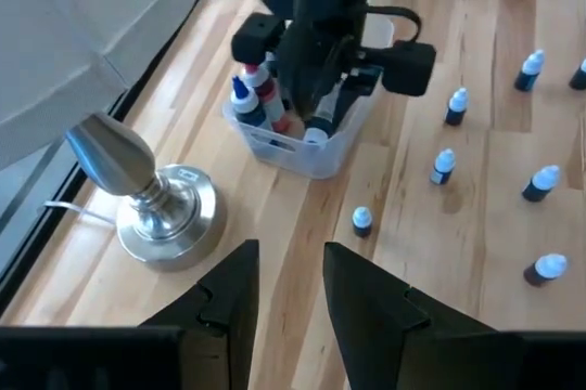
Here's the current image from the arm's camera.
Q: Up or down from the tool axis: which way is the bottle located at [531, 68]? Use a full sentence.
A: For pointing at the bottle located at [531, 68], the required vertical shift in the gripper's own frame is up.
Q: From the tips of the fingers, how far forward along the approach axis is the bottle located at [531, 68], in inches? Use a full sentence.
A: Depth-wise, along the approach, the bottle located at [531, 68] lies in front of the fingers by 12.8 in.
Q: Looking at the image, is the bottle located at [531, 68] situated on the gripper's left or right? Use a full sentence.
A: To bring the tool in line with the bottle located at [531, 68], nudge it right.
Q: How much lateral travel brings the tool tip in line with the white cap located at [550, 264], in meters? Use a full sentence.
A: For the fingers to line up with the white cap located at [550, 264], the hand should shift 0.226 m to the right.
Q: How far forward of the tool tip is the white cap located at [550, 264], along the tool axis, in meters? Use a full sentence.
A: Ignoring sideways offset, the white cap located at [550, 264] is ahead of the fingertips along the gripper's axis by 0.156 m.
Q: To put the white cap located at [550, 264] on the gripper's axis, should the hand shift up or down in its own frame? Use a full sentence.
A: For pointing at the white cap located at [550, 264], the required vertical shift in the gripper's frame is down.
